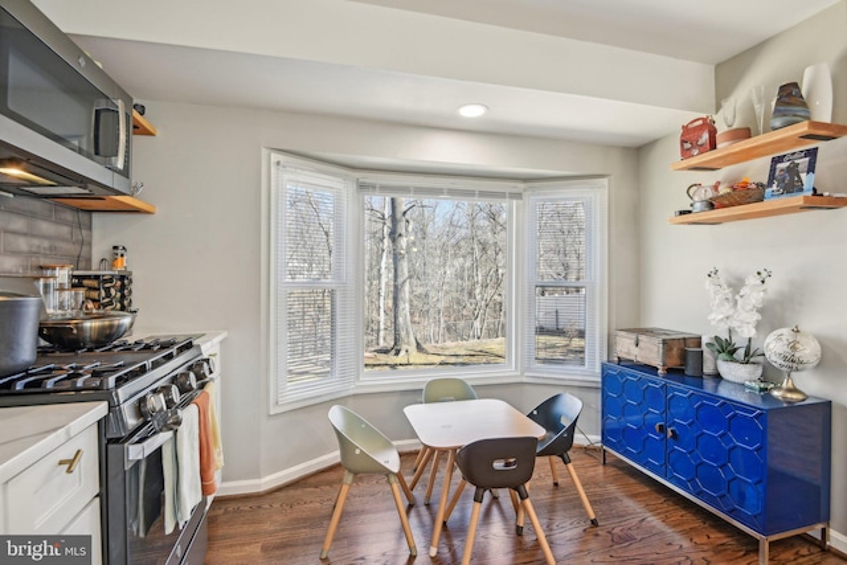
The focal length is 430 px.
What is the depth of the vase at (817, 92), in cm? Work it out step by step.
Edge pixels: (818, 63), (818, 121)
True size ≈ 29.0 cm
Size in the image = 121 - 63 = 58 px
Distance = focal length × true size / size in the image = 430 × 29.0 / 58 = 215.0 cm
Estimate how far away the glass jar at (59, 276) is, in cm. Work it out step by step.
Edge pixels: (41, 276), (71, 276)
True size ≈ 14.3 cm
Size in the image = 71 - 41 = 30 px
Distance = focal length × true size / size in the image = 430 × 14.3 / 30 = 205.0 cm
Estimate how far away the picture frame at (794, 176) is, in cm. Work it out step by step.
Edge pixels: (768, 174), (815, 174)
True size ≈ 23.6 cm
Size in the image = 815 - 768 = 47 px
Distance = focal length × true size / size in the image = 430 × 23.6 / 47 = 215.9 cm
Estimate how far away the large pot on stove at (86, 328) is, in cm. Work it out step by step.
Edge pixels: (38, 335), (133, 324)
True size ≈ 38.2 cm
Size in the image = √((133 - 38)² + (335 - 324)²) = 96 px
Distance = focal length × true size / size in the image = 430 × 38.2 / 96 = 171.1 cm
